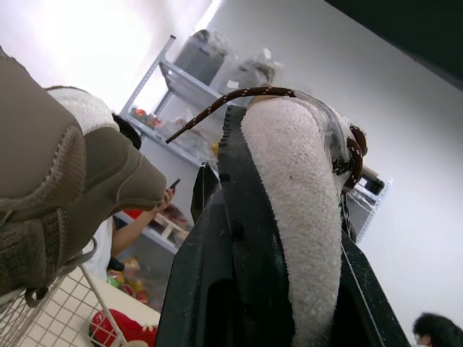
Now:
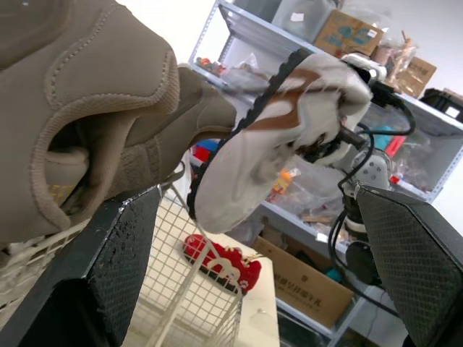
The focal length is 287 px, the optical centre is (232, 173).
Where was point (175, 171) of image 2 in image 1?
[83, 251]
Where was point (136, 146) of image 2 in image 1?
[28, 221]
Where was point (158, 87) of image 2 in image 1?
[43, 181]
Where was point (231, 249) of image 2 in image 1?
[150, 328]
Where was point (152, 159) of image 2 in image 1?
[49, 239]
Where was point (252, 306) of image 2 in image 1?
out of view
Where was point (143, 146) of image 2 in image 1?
[39, 221]
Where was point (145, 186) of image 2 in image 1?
on the gripper
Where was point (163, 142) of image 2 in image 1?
[69, 217]
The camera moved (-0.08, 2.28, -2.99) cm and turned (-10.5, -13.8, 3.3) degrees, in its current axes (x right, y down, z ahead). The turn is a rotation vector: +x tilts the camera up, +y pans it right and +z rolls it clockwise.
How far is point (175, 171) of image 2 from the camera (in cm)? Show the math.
Match in image 1: (83, 251)
Lens distortion: small
Without the rotation = (83, 251) rotated by (10.5, 13.8, -3.3) degrees = (168, 198)
Disparity in y = 198 - 171 = 27 px
Pixels from centre = 198 - 173 = 25 px
Depth = (focal length · move down - pixels from centre · move ahead) / disparity = (287 · 2.28 - 25 · (-2.99)) / 27 = (654.36 - (-74.75)) / 27 = 729.11 / 27 = 27.0 cm
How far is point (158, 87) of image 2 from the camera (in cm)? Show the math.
Match in image 1: (43, 181)
Lens distortion: small
Without the rotation = (43, 181) rotated by (10.5, 13.8, -3.3) degrees = (128, 138)
Disparity in y = 138 - 87 = 51 px
Pixels from centre = 138 - 173 = -35 px
Depth = (focal length · move down - pixels from centre · move ahead) / disparity = (287 · 2.28 - (-35) · (-2.99)) / 51 = (654.36 - 104.65) / 51 = 549.71 / 51 = 10.8 cm
